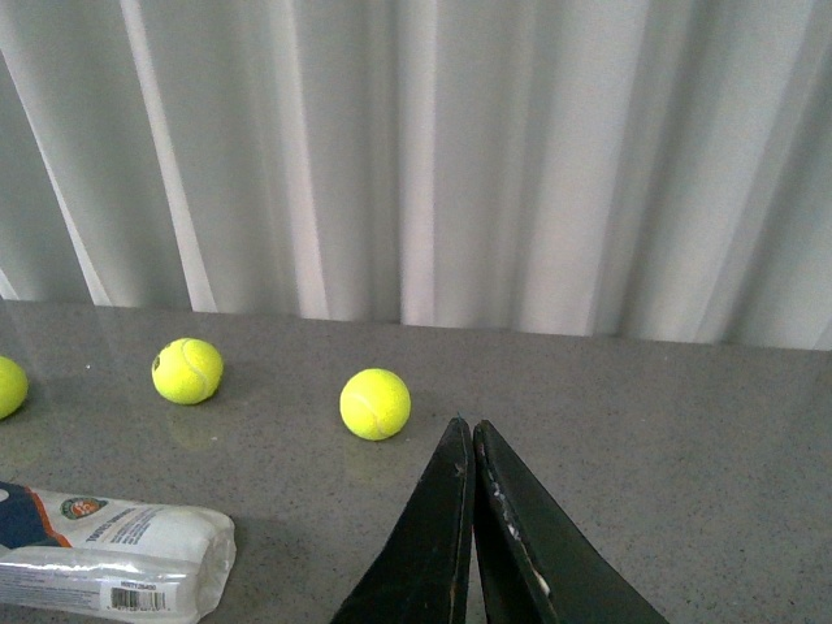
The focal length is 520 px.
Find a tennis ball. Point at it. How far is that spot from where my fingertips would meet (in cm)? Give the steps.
Where the fingertips would meet: at (457, 434), depth ≈ 10.0 cm
Tennis ball: at (373, 397), depth ≈ 48.5 cm
Forward = object depth − fingertip depth = 48.5 − 10.0 = 38.5 cm
Right of the fingertips ≈ -4.8 cm
Down from the fingertips ≈ 5.1 cm
Distance = √(forward² + right² + down²) = √(38.5² + (-4.8)² + 5.1²) = 39.1 cm
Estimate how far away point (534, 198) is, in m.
0.63
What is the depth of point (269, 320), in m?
0.72
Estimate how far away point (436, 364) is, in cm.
63.1
